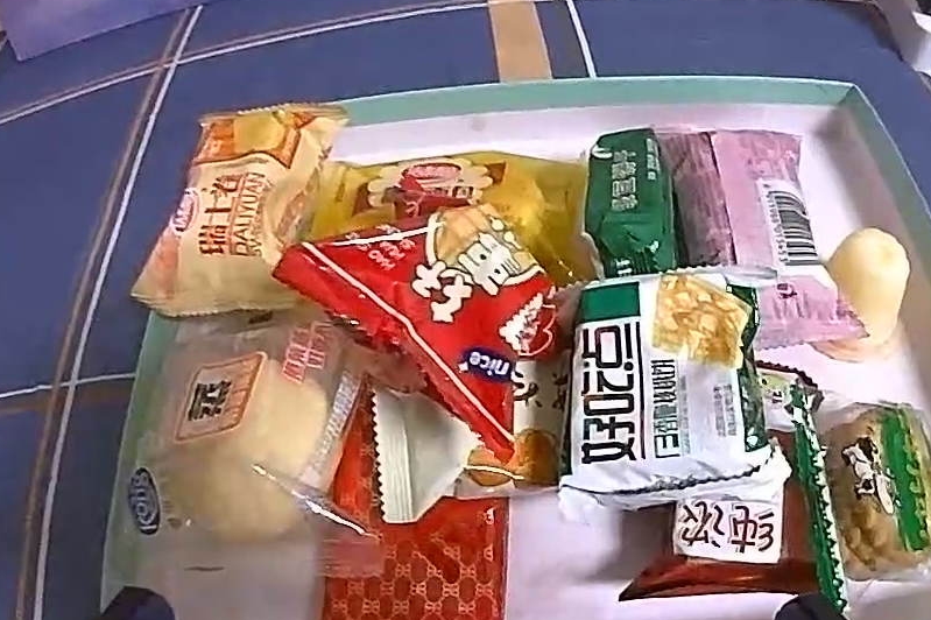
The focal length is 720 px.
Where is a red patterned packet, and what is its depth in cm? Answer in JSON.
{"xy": [411, 596], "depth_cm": 20.1}
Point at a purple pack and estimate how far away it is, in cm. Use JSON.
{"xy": [742, 212], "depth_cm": 22.6}
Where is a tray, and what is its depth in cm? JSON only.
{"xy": [251, 601], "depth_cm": 21.7}
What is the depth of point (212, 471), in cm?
18.8
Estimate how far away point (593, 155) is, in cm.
24.5
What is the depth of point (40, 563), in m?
0.23
